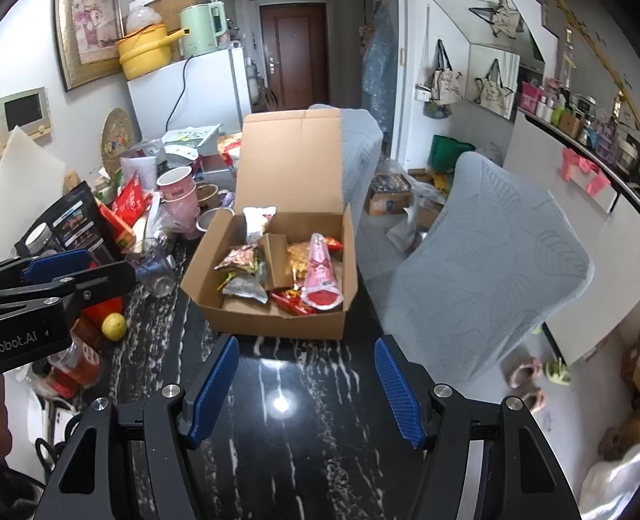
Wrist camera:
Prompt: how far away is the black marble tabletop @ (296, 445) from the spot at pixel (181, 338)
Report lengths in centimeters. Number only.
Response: 28.0

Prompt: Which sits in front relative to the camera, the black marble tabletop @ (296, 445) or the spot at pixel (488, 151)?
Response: black marble tabletop @ (296, 445)

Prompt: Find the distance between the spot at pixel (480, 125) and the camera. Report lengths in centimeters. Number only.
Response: 161.8

